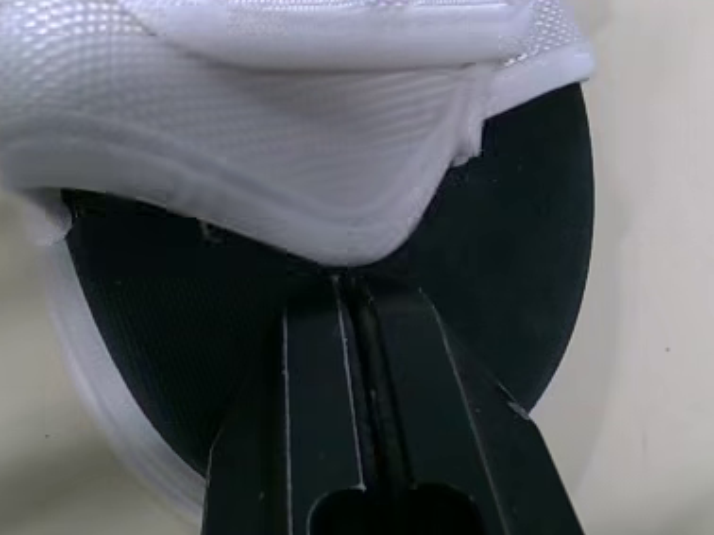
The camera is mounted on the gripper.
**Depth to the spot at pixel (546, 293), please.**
The depth is 12.0 centimeters.

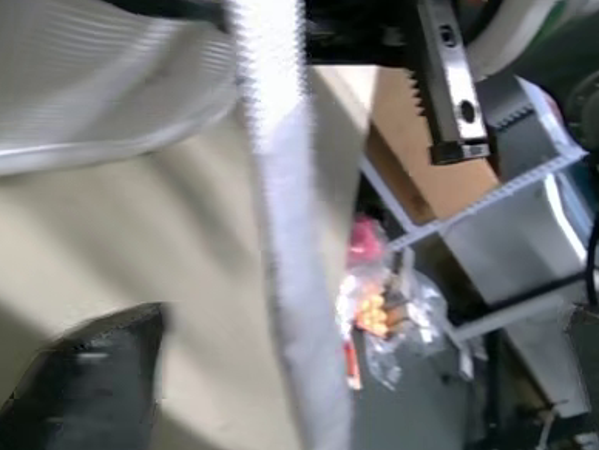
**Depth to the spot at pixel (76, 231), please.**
The depth is 13.1 centimeters.

